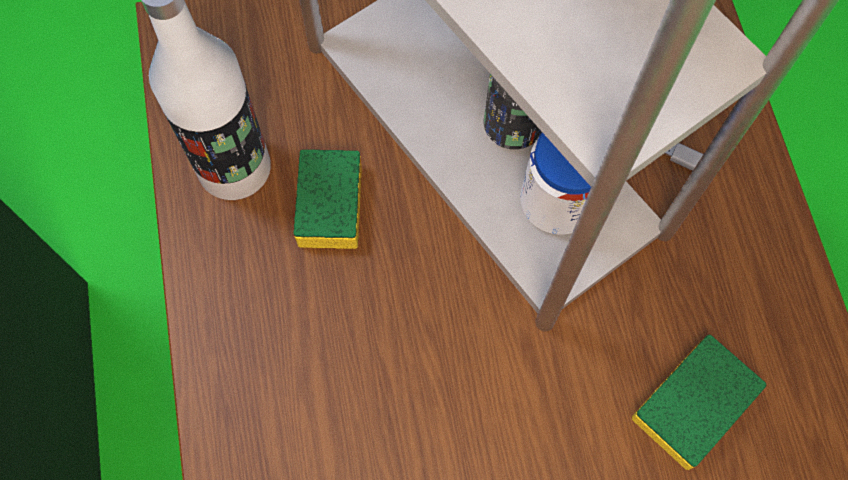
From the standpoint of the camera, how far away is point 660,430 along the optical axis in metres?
0.846

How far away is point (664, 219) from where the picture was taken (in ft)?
2.979

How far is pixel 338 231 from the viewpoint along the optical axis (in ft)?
2.968

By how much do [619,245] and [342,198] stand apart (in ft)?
0.909

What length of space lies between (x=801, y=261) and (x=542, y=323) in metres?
0.275

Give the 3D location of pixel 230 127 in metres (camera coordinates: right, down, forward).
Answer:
(-0.171, -0.100, 0.827)

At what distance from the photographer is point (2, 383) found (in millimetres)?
1306

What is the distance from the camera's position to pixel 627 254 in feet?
3.018

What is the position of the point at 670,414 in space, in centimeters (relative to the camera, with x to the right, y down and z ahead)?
(22.4, 15.9, 85.1)

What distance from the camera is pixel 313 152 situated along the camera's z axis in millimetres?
935

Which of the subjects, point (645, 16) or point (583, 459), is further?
point (583, 459)

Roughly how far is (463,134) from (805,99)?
1.257 m

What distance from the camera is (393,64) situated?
99.6 centimetres

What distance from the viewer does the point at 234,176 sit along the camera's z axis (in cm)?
90.7

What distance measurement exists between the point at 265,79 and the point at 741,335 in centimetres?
55.6

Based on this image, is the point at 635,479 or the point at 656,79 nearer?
the point at 656,79
